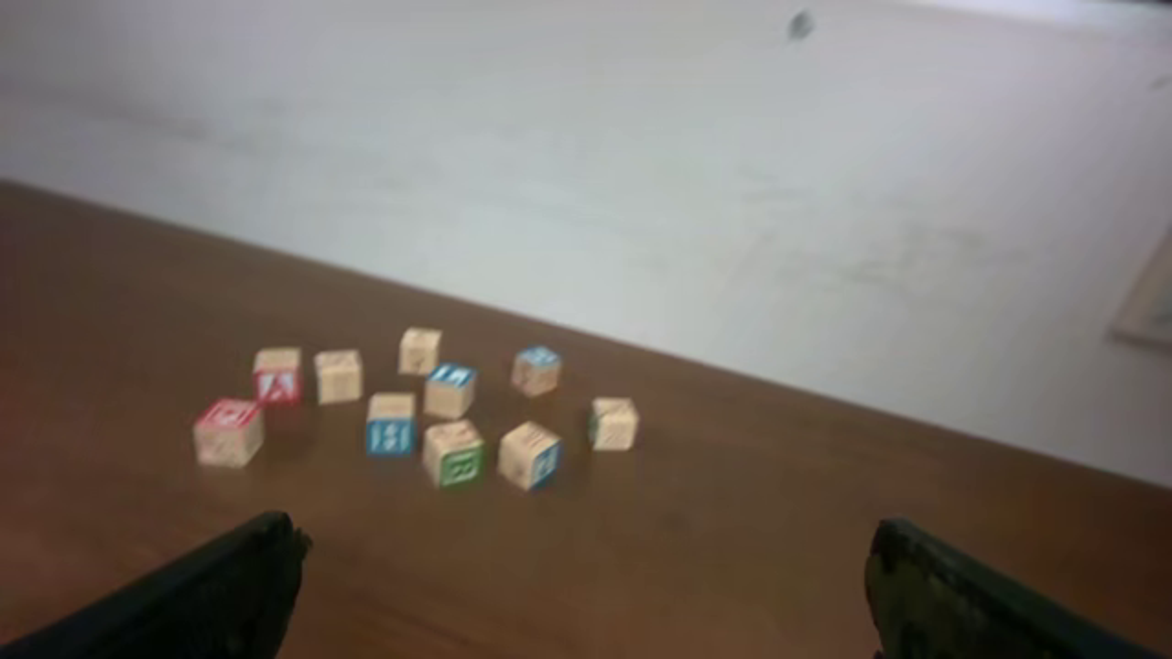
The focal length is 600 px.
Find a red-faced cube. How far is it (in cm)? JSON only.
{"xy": [279, 359], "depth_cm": 45.9}
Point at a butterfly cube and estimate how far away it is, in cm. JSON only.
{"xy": [229, 427], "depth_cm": 38.0}
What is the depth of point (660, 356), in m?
0.65
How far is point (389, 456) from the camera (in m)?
0.43
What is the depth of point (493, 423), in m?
0.48
